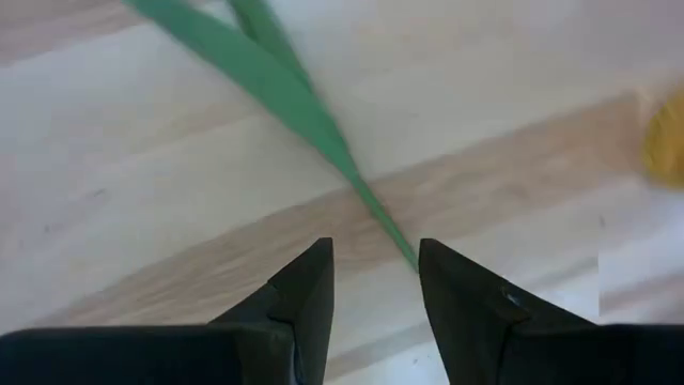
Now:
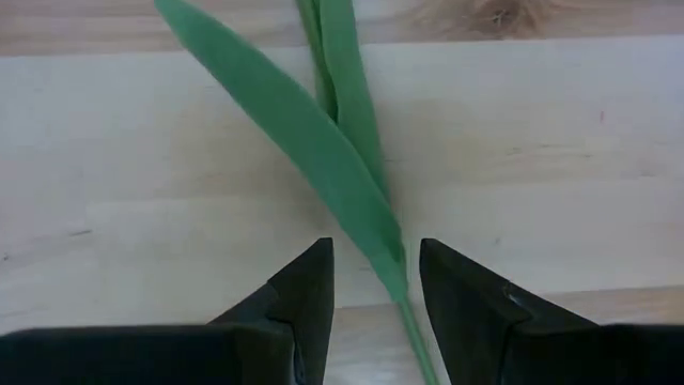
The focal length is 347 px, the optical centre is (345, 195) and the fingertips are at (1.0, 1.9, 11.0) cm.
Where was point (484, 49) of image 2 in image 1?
out of view
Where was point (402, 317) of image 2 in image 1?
[362, 199]
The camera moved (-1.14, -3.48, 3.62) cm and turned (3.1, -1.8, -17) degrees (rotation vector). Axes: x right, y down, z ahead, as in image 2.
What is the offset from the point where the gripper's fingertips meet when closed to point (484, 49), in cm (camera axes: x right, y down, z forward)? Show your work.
Match in image 1: out of view, so can't triangulate
Estimated depth ≈ 10.3 cm
Right of the camera = (x - centre x) * depth / focal length = (484 - 345) * 10.3 / 347 = 4.1 cm
Down from the camera = (y - centre y) * depth / focal length = (49 - 195) * 10.3 / 347 = -4.3 cm
From the fingertips = (right, down, depth) - fingertips = (4.1, -4.3, 10.3) - (1.0, 1.9, 11.0) = (3.1, -6.2, -0.7) cm
Between the fingers? no
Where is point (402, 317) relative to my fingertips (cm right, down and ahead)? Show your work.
Match in image 1: (362, 199)
Lens distortion: small
With the camera's turn undone = (362, 199) rotated by (-3.1, 1.8, 17) degrees = (368, 224)
Shift in y = 224 - 317 = -93 px
Pixels from centre = 224 - 195 = 29 px
Depth = (focal length * move down - pixels from centre * move ahead) / shift = (347 * (-3.48) - 29 * 3.62) / (-93) = (-1207.56 - 104.98) / (-93) = -1312.54 / (-93) = 14.1 cm
Right of the camera = (x - centre x) * depth / focal length = (402 - 345) * 14.1 / 347 = 2.3 cm
Down from the camera = (y - centre y) * depth / focal length = (317 - 195) * 14.1 / 347 = 5.0 cm
From the fingertips = (right, down, depth) - fingertips = (2.3, 5.0, 14.1) - (1.0, 1.9, 11.0) = (1.3, 3.1, 3.1) cm
Between the fingers? no
